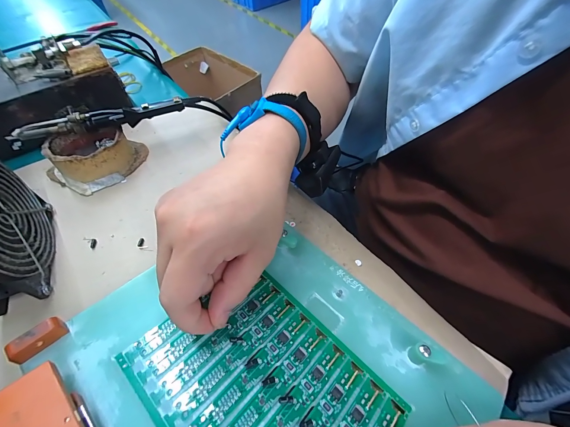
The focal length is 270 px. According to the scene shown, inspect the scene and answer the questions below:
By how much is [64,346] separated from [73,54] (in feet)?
1.228

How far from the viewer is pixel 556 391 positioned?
0.267 metres

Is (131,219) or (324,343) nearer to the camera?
(324,343)

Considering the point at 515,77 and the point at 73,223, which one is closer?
the point at 515,77

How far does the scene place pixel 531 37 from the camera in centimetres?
15.9

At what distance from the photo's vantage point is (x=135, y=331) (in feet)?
0.647

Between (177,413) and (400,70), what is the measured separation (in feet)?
0.997

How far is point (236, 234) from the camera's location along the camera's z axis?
0.165m

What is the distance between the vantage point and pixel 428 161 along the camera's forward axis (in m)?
0.256

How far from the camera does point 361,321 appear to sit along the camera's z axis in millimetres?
218

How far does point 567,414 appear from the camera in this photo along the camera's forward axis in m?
0.207

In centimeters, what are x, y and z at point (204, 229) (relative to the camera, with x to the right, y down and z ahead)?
(-4.7, 0.9, 15.8)

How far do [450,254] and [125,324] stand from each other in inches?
11.36

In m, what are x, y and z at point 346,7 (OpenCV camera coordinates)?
(0.061, -0.204, 0.269)

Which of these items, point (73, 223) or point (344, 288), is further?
point (73, 223)

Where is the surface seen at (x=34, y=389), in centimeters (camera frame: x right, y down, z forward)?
(-14.2, 10.0, 15.3)

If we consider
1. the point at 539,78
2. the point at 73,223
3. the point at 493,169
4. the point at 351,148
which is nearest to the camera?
the point at 539,78

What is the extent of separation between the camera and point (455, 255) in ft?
0.856

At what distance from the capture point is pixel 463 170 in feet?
0.758

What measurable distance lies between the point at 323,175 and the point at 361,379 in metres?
0.185

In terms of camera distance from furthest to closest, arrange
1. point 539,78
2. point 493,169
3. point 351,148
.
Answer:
1. point 351,148
2. point 493,169
3. point 539,78

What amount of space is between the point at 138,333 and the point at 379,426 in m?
0.176

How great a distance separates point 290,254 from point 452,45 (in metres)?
0.203
